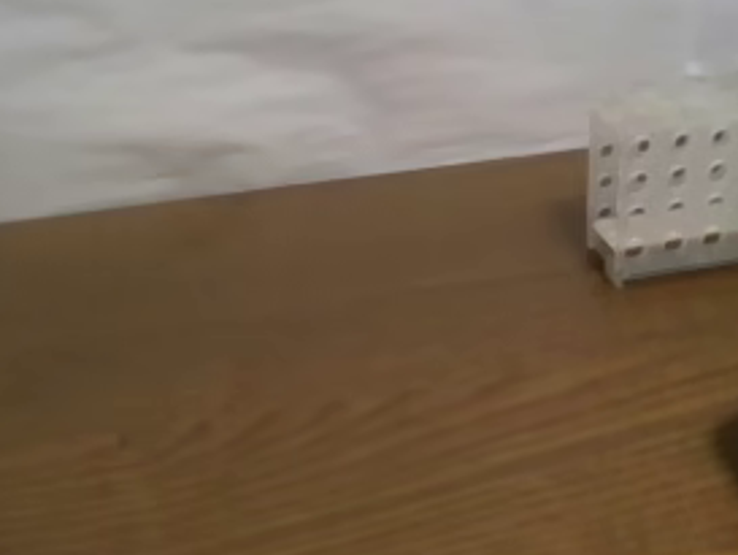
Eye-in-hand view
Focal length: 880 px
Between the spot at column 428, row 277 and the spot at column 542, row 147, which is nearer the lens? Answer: spot at column 428, row 277
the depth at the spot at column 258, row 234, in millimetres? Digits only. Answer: 572
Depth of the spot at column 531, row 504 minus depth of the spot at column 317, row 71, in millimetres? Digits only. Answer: -259
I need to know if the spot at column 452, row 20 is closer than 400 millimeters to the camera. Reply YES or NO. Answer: NO
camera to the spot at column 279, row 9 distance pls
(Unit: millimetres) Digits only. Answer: 575
